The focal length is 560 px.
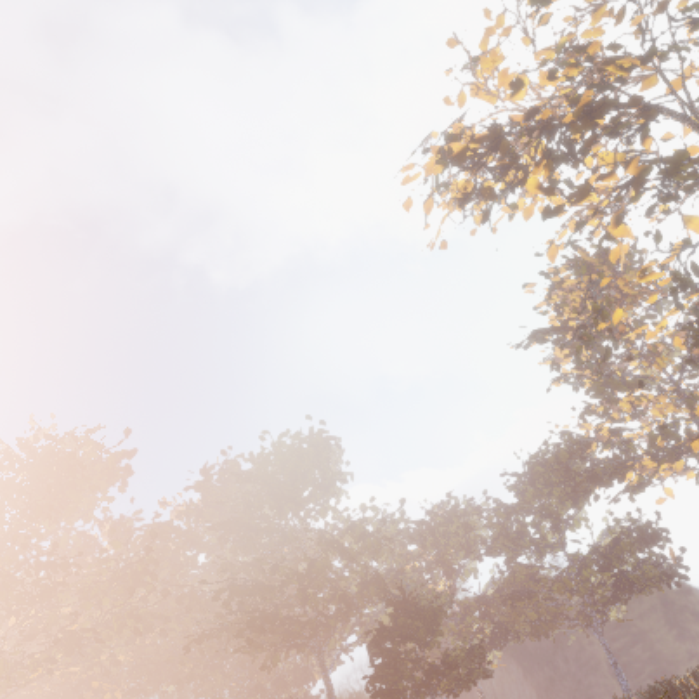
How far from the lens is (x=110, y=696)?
62.8 m

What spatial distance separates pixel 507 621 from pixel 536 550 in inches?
317

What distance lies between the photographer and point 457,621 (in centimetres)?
5730

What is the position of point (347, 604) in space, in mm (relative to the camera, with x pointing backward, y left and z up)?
(-44695, 185, -18526)

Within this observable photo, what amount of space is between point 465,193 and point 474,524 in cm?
3936

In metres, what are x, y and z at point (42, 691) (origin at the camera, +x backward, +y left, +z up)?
(-64.11, 32.87, -35.66)

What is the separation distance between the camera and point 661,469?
45.4 metres

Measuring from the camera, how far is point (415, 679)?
106 ft

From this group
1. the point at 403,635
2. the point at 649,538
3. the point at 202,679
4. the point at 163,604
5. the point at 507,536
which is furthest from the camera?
the point at 163,604

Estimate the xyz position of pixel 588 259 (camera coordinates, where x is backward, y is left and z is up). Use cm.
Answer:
(-4893, -2111, 836)

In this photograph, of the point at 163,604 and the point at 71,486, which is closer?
the point at 71,486

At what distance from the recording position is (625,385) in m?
41.7

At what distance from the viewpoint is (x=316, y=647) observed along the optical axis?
49.2m

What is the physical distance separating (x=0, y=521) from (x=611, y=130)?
55894 millimetres

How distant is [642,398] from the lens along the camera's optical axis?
45632mm

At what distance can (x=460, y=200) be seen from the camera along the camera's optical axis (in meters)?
27.0

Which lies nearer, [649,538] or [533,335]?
[649,538]

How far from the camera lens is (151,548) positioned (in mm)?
52297

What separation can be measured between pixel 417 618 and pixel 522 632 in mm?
23890

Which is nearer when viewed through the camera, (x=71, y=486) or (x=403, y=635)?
(x=403, y=635)

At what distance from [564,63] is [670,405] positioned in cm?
3098

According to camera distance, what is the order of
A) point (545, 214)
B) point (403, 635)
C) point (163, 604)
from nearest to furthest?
point (545, 214), point (403, 635), point (163, 604)

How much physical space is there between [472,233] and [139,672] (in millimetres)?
58920
